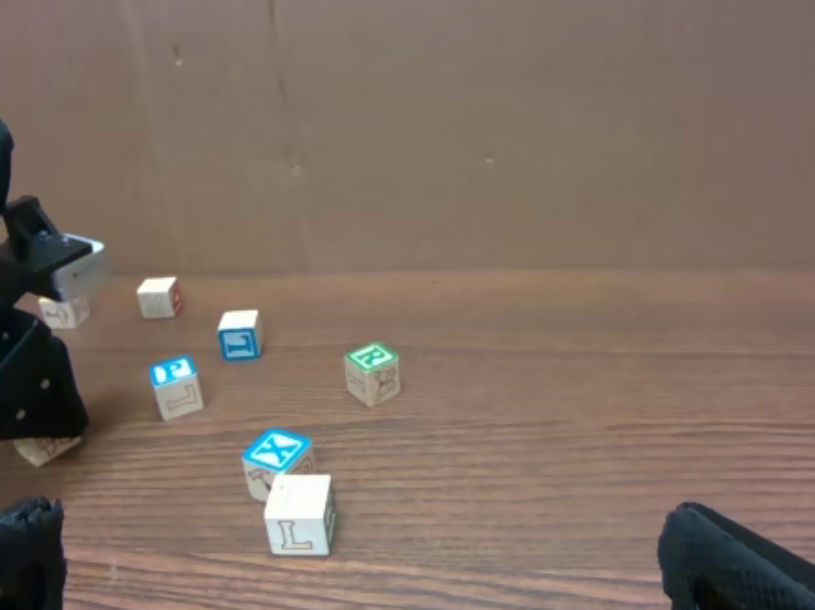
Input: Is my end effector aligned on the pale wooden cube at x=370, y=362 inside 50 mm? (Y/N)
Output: N.
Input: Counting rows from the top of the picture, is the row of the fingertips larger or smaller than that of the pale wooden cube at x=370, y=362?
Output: The row number is larger for the fingertips.
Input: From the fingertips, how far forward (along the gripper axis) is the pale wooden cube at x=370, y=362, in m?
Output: Still 0.290 m.
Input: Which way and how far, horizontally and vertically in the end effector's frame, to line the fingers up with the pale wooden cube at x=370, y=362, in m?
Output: Move 0.008 m left and 0.132 m down.
